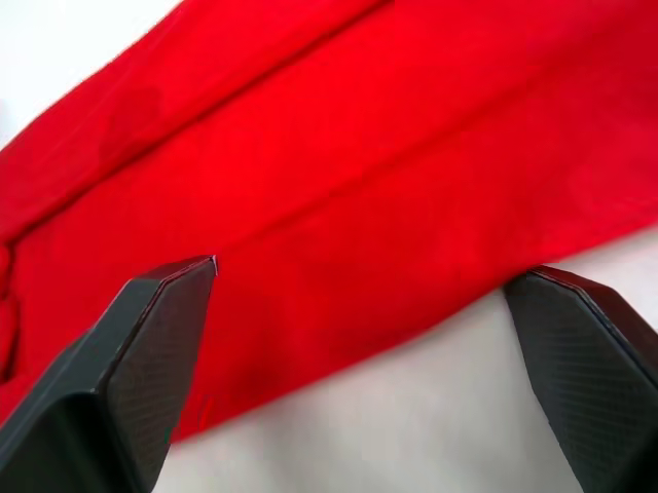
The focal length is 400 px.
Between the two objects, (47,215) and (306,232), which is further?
(47,215)

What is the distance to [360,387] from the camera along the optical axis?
0.102m

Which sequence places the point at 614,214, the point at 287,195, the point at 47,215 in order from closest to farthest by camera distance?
the point at 614,214 < the point at 287,195 < the point at 47,215

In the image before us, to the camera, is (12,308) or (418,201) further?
(12,308)

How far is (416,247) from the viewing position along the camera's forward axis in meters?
0.097

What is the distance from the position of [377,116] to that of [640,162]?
6.5cm

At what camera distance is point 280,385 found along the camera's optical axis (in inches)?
4.13

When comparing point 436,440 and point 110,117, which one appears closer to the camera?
point 436,440

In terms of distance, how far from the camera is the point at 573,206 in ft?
0.285

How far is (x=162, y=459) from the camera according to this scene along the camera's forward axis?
70 millimetres

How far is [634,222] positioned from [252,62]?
0.125m

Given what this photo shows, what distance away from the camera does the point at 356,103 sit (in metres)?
0.124

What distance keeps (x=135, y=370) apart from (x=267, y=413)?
2.22 inches

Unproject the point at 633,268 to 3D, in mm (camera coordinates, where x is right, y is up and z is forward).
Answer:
(65, -5, 85)

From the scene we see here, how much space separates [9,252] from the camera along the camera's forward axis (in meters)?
0.187

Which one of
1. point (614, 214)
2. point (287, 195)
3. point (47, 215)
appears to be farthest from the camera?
point (47, 215)

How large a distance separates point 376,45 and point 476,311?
3.43 inches

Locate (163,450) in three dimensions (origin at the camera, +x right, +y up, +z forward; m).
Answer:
(-0.029, -0.037, 0.071)

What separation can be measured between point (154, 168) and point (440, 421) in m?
0.132

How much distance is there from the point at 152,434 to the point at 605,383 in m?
0.073

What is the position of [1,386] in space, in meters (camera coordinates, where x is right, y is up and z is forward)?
(-0.127, -0.055, 0.153)

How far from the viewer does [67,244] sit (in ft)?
0.544

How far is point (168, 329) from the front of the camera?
2.78 inches
